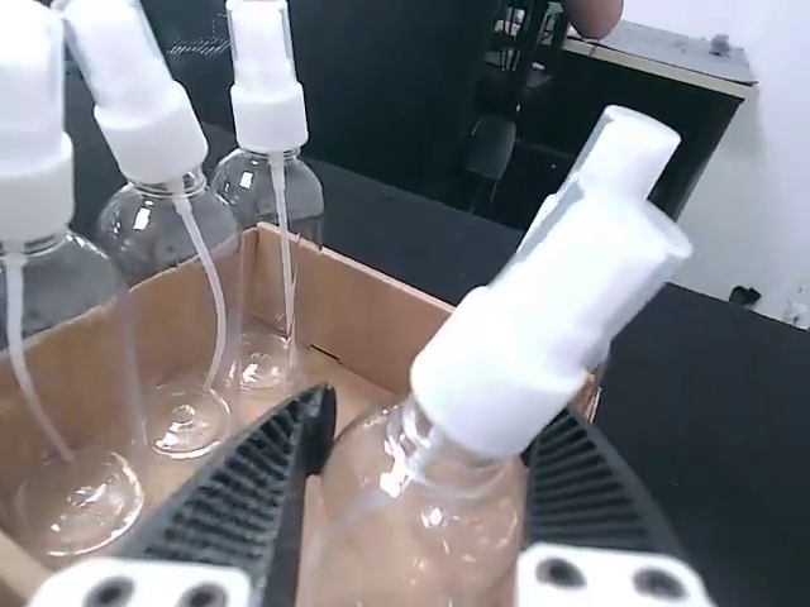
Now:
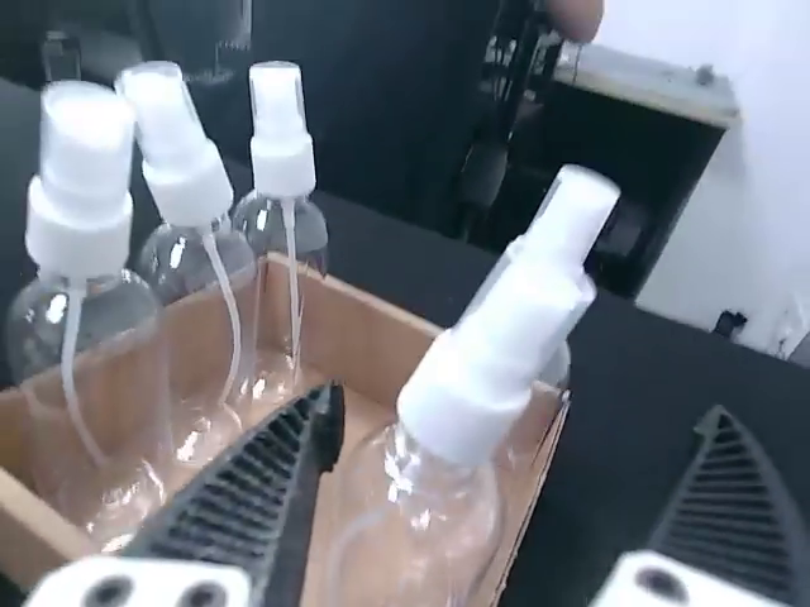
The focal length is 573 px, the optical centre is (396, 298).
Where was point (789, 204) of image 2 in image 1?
[805, 177]
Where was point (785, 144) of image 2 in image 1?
[802, 115]
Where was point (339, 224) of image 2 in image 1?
[337, 196]
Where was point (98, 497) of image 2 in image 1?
[63, 497]
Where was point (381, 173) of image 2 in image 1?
[384, 146]
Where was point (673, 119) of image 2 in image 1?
[687, 90]
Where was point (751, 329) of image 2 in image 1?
[764, 305]
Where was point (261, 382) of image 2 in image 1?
[252, 366]
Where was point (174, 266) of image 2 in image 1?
[139, 230]
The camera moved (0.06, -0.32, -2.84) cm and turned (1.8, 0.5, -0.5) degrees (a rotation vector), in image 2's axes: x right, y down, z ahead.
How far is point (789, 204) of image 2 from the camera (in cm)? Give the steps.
Match in image 1: (805, 177)
Lens distortion: small
Without the rotation = (805, 177) rotated by (-1.8, -0.5, 0.5) degrees = (796, 200)
Parallax in x = 796 − 789 = 7 px, too small to triangulate
Estimated depth ≈ 127.3 cm
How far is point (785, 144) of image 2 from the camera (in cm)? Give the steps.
Match in image 1: (802, 115)
Lens distortion: small
Without the rotation = (802, 115) rotated by (-1.8, -0.5, 0.5) degrees = (792, 139)
Parallax in x = 792 − 785 = 7 px, too small to triangulate
Estimated depth ≈ 125.2 cm
